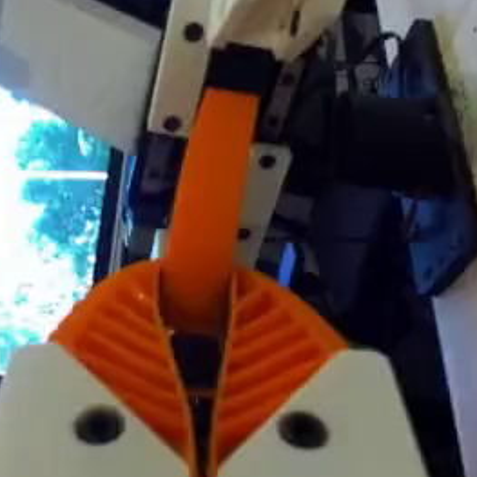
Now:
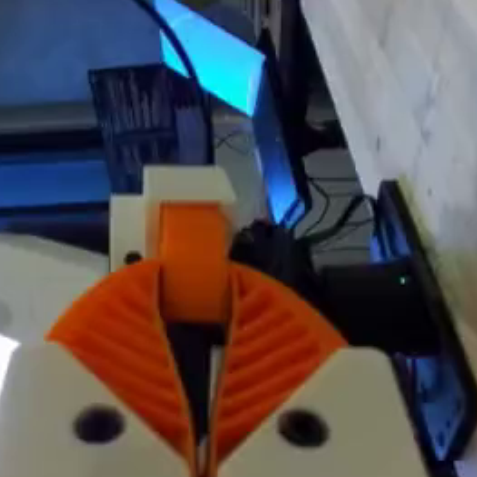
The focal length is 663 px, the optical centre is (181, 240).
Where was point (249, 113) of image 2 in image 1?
out of view
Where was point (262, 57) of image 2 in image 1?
out of view
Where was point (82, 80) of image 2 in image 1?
out of view
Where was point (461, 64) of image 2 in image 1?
out of view
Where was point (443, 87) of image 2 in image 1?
out of view
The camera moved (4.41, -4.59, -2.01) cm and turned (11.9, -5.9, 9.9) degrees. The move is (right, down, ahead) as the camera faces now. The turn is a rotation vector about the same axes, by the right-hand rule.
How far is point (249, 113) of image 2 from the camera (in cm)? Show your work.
Match in image 1: out of view, so can't triangulate
Depth by eye ≈ 120.3 cm
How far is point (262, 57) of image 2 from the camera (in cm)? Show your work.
Match in image 1: out of view, so can't triangulate
Depth by eye ≈ 101.1 cm
